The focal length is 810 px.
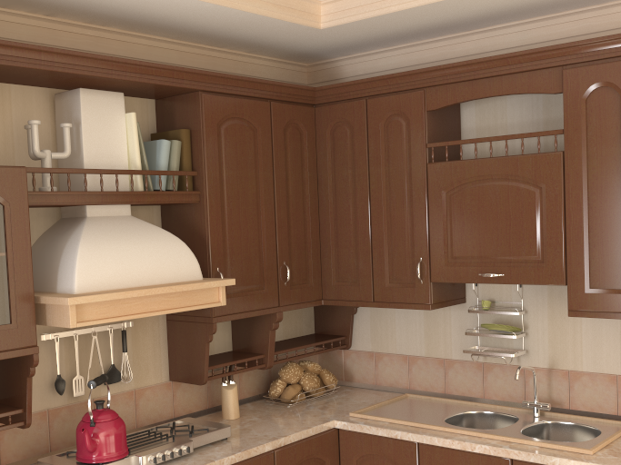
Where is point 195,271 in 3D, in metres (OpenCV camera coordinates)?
(-0.45, 0.15, 3.15)

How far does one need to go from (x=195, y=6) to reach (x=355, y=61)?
1193 mm

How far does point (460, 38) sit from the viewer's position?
3624mm

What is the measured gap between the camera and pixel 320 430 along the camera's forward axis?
337 centimetres

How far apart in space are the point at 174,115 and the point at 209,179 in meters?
0.33

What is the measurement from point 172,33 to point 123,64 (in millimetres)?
501

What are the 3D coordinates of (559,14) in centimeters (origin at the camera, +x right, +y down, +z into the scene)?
(101, -89, 330)

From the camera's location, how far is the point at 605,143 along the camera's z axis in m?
2.95

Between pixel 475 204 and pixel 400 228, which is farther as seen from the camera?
pixel 400 228

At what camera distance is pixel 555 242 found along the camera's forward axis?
3.08 m

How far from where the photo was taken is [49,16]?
3060mm

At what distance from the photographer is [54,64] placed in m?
2.76

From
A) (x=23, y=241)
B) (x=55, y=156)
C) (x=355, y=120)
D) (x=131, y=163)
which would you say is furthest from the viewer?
(x=355, y=120)

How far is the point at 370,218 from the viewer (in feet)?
12.0

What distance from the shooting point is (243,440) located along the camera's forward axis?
10.4ft

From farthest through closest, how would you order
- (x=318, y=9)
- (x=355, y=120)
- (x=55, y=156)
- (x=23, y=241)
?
(x=355, y=120), (x=318, y=9), (x=55, y=156), (x=23, y=241)

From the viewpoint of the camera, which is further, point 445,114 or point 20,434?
point 445,114

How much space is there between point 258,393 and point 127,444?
1005mm

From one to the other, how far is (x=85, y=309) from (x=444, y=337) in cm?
175

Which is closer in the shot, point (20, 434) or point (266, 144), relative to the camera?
point (20, 434)

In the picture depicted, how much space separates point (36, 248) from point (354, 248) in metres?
1.42

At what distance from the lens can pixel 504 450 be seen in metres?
2.92

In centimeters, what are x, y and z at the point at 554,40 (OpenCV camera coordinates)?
(101, -79, 336)
